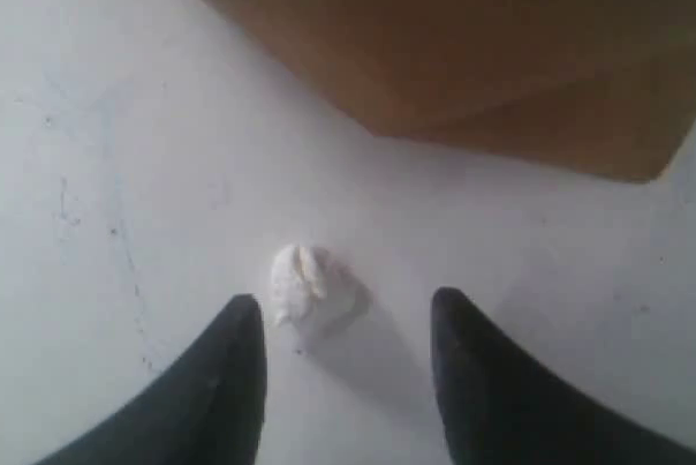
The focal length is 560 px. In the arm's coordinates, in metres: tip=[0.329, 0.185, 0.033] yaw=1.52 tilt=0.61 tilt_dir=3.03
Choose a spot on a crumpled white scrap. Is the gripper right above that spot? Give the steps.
Crumpled white scrap: pixel (301, 280)
Going straight down, the gripper lands at: (358, 346)
Error right in the picture ≈ -0.015 m
Error up in the picture ≈ 0.015 m
Picture right, in the arm's axes = (cos(yaw), sin(yaw)) = (cos(1.52), sin(1.52)) = (0.051, 0.999)
Picture up, in the arm's axes = (-sin(yaw), cos(yaw)) = (-0.999, 0.051)
Move = error right * picture right + error up * picture up = -0.015 * (0.051, 0.999) + 0.015 * (-0.999, 0.051) = (-0.016, -0.014) m
Goal = tip + move = (0.329, 0.185) + (-0.016, -0.014) = (0.313, 0.171) m
Length of the move = sqrt((-0.016)^2 + (-0.014)^2) = 0.021 m
Lined up (within 0.02 m)? 0.021 >= 0.02, so no
